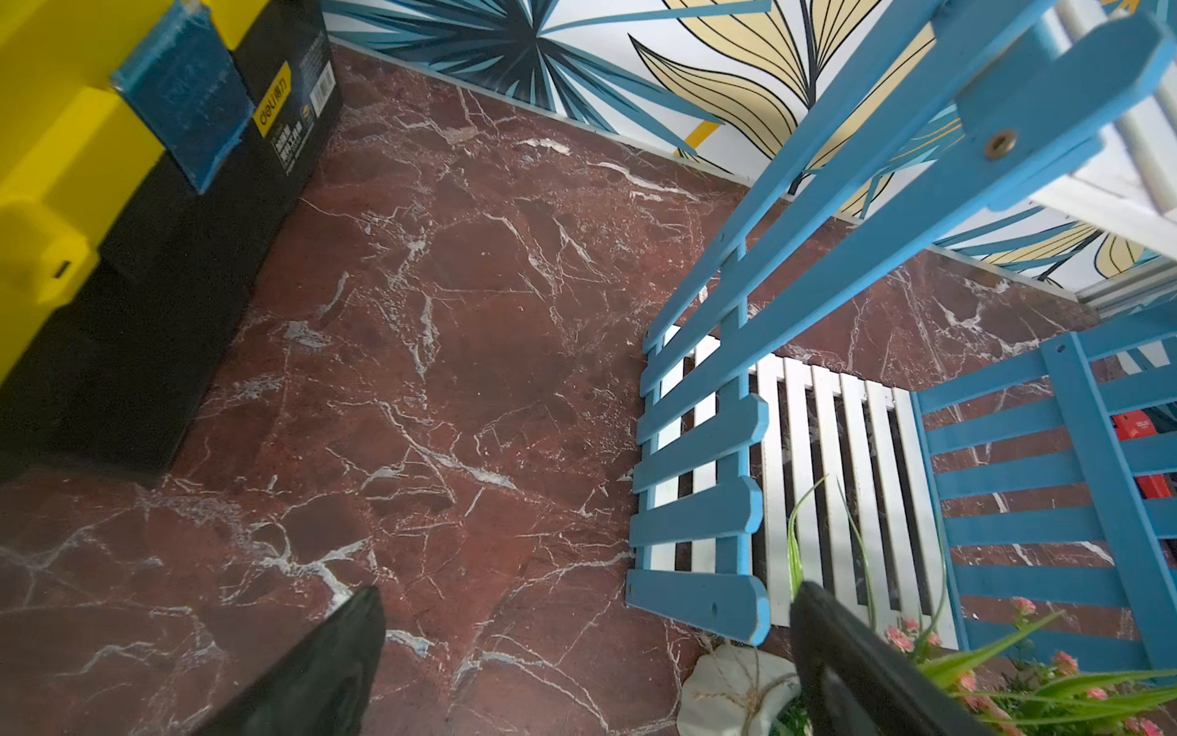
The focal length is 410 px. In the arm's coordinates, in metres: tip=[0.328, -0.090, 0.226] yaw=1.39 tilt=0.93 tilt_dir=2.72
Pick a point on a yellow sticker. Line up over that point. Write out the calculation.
Yellow sticker: at (279, 88)
Where the gripper would land: (491, 577)
Gap right in the image ≈ -0.178 m
Gap up in the image ≈ 0.289 m
Image right, in the arm's axes = (cos(yaw), sin(yaw)) = (cos(1.39), sin(1.39)) = (0.180, 0.984)
Image up, in the arm's axes = (-sin(yaw), cos(yaw)) = (-0.984, 0.180)
Move = gap right * image right + gap up * image up = -0.178 * (0.180, 0.984) + 0.289 * (-0.984, 0.180) = (-0.316, -0.123) m
New position = tip + move = (0.328, -0.090) + (-0.316, -0.123) = (0.012, -0.213) m
Length of the move = sqrt((-0.316)^2 + (-0.123)^2) = 0.339 m
Lined up already (within 0.02 m)? 0.339 >= 0.02, so no
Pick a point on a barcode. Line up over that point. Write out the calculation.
Barcode: at (325, 85)
Where the gripper would land: (491, 577)
Gap right in the image ≈ -0.170 m
Gap up in the image ≈ 0.343 m
Image right, in the arm's axes = (cos(yaw), sin(yaw)) = (cos(1.39), sin(1.39)) = (0.180, 0.984)
Image up, in the arm's axes = (-sin(yaw), cos(yaw)) = (-0.984, 0.180)
Move = gap right * image right + gap up * image up = -0.170 * (0.180, 0.984) + 0.343 * (-0.984, 0.180) = (-0.368, -0.106) m
New position = tip + move = (0.328, -0.090) + (-0.368, -0.106) = (-0.040, -0.196) m
Length of the move = sqrt((-0.368)^2 + (-0.106)^2) = 0.383 m
Lined up already (within 0.02 m)? 0.383 >= 0.02, so no
